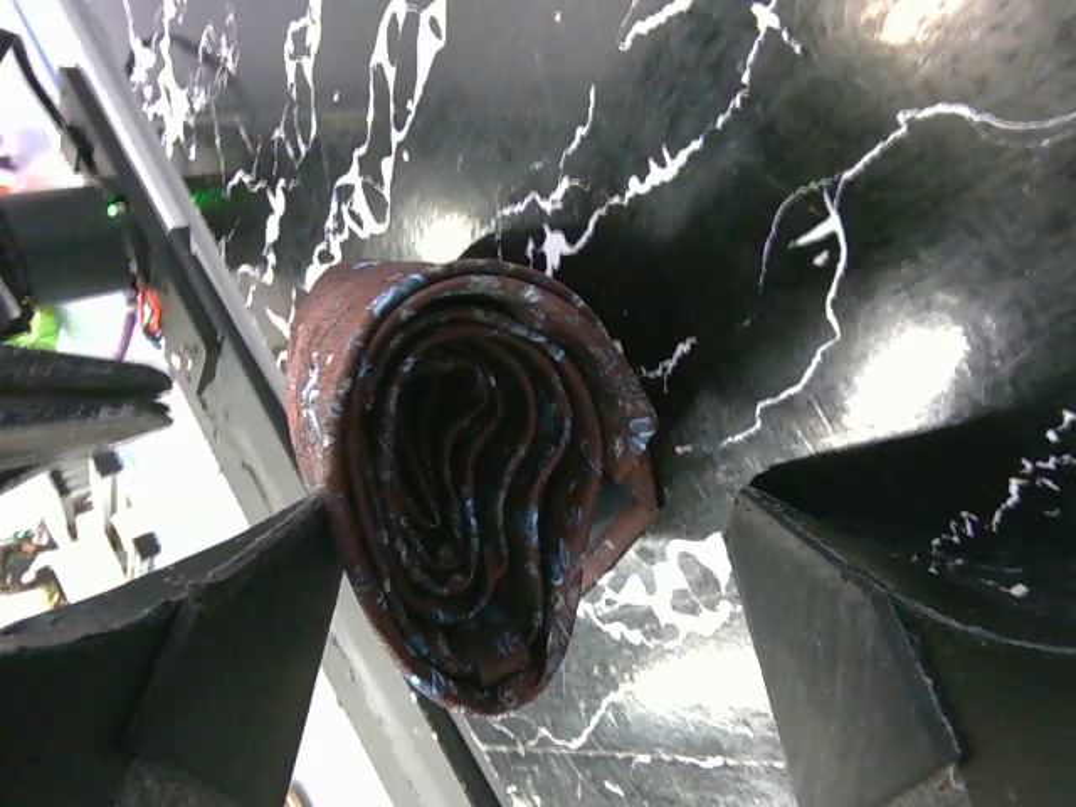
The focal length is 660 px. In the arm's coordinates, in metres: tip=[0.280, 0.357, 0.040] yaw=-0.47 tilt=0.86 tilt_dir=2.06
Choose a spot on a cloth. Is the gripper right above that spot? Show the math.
Cloth: pixel (464, 402)
Where the gripper would land: (536, 496)
Offset right in the image ~ -0.017 m
Offset up in the image ~ 0.020 m
Image right, in the arm's axes = (cos(yaw), sin(yaw)) = (cos(-0.47), sin(-0.47)) = (0.892, -0.453)
Image up, in the arm's axes = (-sin(yaw), cos(yaw)) = (0.453, 0.892)
Move = offset right * image right + offset up * image up = -0.017 * (0.892, -0.453) + 0.020 * (0.453, 0.892) = (-0.006, 0.026) m
Goal = tip + move = (0.280, 0.357) + (-0.006, 0.026) = (0.274, 0.383) m
Length of the move = sqrt((-0.006)**2 + 0.026**2) = 0.027 m
Lined up (within 0.02 m)? 0.027 >= 0.02, so no
